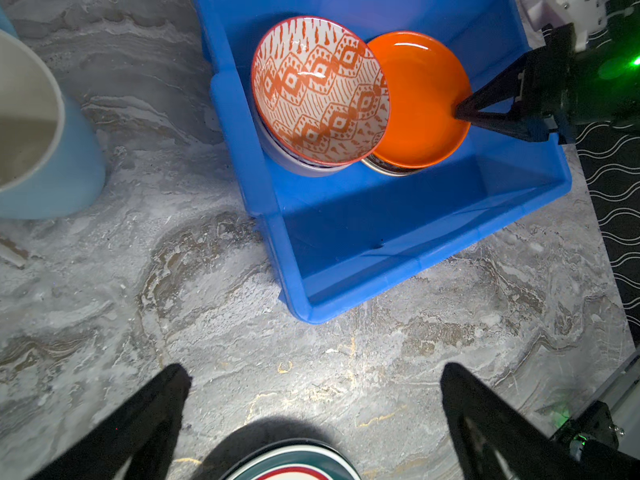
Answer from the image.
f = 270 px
From the camera, how far is the tabletop located at x=105, y=311, in centimeters? Reply in plain English. Estimated at 21.5 centimeters.
Judging from the image, how far is the tabletop located at x=105, y=311 from the point at x=123, y=72, in centimeters? Reply in plain English. 19.4 centimeters or so.
I want to know how far the point at x=561, y=89 is from the camera. I need it in centimeters. Reply in plain English. I'd say 22.1 centimeters.
which one closer to camera, the point at x=123, y=72 or the point at x=403, y=158? Reply in plain English. The point at x=123, y=72, it seems.
